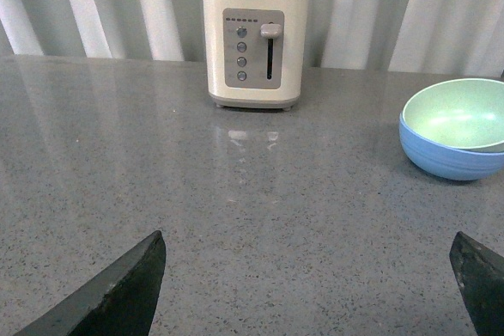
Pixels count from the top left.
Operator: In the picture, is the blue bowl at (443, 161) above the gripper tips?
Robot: yes
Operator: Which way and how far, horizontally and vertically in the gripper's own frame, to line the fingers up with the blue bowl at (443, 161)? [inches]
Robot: 6.7 inches to the right; 4.0 inches down
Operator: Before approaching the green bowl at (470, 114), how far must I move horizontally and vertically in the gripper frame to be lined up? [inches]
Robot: 9.5 inches to the right; 3.2 inches down
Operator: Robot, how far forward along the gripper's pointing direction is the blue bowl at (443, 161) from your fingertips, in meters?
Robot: roughly 0.237 meters
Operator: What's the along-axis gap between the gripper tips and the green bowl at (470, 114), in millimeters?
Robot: roughly 329 millimeters
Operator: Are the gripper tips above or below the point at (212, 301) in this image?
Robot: above
